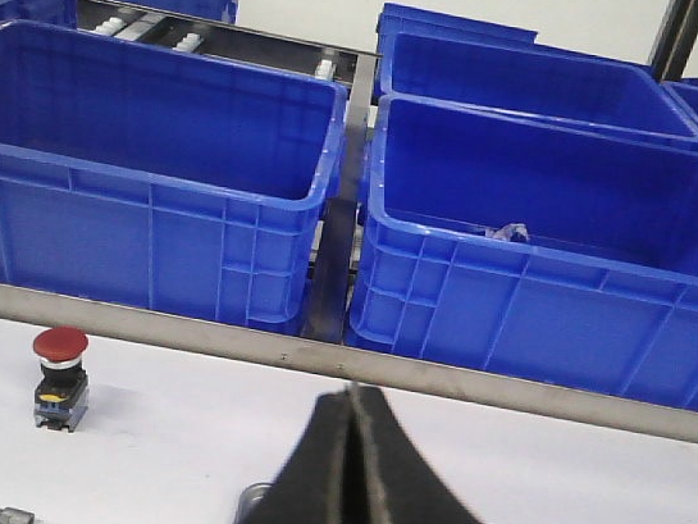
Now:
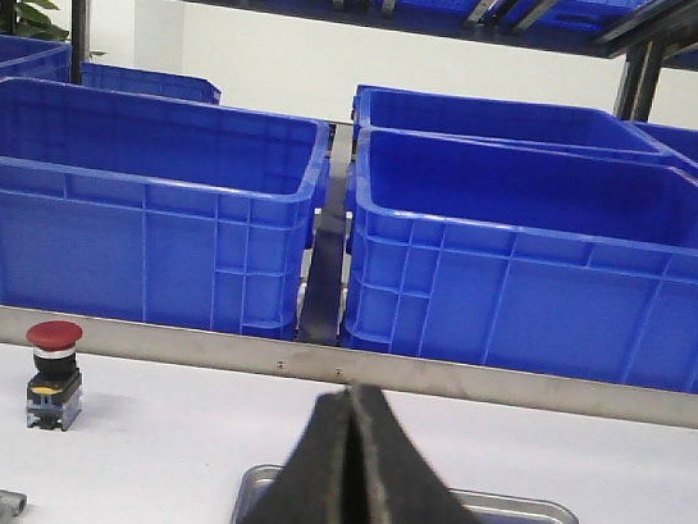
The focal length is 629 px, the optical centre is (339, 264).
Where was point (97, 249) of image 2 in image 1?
[104, 238]
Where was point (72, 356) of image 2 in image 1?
[78, 365]
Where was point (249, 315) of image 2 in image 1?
[254, 308]
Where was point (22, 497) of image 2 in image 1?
[30, 516]
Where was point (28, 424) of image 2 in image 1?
[37, 424]
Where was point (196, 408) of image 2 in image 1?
[199, 406]
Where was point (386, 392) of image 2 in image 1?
[386, 391]
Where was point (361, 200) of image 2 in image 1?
[373, 208]
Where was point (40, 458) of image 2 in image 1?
[48, 463]
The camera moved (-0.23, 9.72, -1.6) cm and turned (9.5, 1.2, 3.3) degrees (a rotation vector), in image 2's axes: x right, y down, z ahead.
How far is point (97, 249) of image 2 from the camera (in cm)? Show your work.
Same point in image 1: (104, 238)
Lens distortion: small
Corrected for the turn = (104, 238) rotated by (-9.5, -1.2, -3.3) degrees = (89, 357)
Disparity in y = 357 - 249 = 108 px
Pixels from centre = 357 - 264 = 93 px
Depth = (focal length · move down - pixels from centre · move ahead) / disparity = (629 · 9.72 - 93 · (-1.6)) / 108 = (6113.88 - (-148.8)) / 108 = 6262.68 / 108 = 58.0 cm
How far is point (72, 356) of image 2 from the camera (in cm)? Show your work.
Same point in image 1: (78, 365)
Lens distortion: small
Corrected for the turn = (78, 365) rotated by (-9.5, -1.2, -3.3) degrees = (60, 494)
Disparity in y = 494 - 356 = 138 px
Pixels from centre = 494 - 264 = 230 px
Depth = (focal length · move down - pixels from centre · move ahead) / disparity = (629 · 9.72 - 230 · (-1.6)) / 138 = (6113.88 - (-368)) / 138 = 6481.88 / 138 = 47.0 cm
